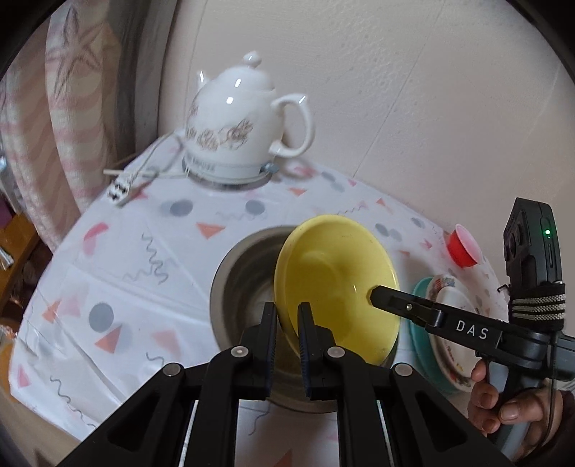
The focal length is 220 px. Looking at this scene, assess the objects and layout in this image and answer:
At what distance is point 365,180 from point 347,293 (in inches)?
14.44

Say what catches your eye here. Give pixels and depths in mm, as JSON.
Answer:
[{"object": "red cup", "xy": [463, 249], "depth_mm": 370}, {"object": "steel bowl", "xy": [237, 283], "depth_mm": 181}, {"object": "white kettle", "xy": [244, 126], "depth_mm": 241}, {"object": "yellow bowl", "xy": [334, 273], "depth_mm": 184}]

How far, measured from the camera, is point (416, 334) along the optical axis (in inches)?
9.27

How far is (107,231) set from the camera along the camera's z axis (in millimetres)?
207

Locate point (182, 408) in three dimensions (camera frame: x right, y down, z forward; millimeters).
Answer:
(-36, 55, 56)

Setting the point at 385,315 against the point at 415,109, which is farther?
the point at 415,109

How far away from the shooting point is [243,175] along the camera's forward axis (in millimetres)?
302

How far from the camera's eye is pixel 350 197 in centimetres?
40.3

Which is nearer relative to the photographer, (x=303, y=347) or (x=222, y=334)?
(x=303, y=347)

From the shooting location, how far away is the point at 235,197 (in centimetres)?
30.4

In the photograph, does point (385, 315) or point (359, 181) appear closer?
point (385, 315)

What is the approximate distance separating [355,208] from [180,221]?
0.955 ft

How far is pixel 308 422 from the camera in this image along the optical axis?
157 mm

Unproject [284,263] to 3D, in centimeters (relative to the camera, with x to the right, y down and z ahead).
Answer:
(-0.1, 0.8, 12.9)

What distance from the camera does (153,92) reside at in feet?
0.975

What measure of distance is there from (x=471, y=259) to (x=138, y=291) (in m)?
0.590

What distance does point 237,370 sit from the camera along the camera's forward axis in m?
0.071

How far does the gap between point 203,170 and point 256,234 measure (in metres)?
0.155
